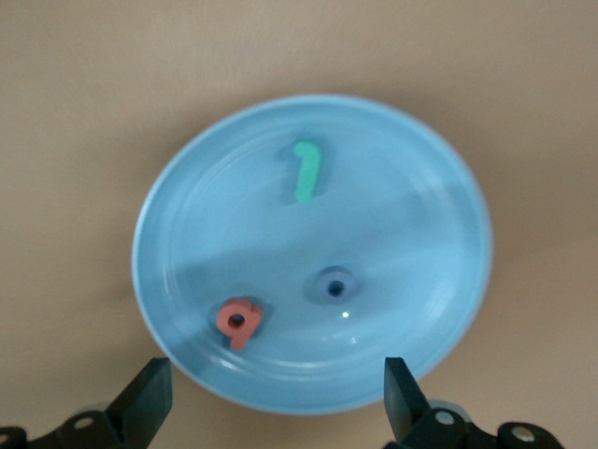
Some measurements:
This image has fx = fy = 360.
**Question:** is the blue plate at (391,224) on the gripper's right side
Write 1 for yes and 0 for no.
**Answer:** 1

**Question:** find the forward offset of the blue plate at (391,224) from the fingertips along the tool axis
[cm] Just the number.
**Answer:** 5.5

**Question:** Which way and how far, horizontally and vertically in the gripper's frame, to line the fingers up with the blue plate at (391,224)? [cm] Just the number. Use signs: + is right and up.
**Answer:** 6.3, 6.0

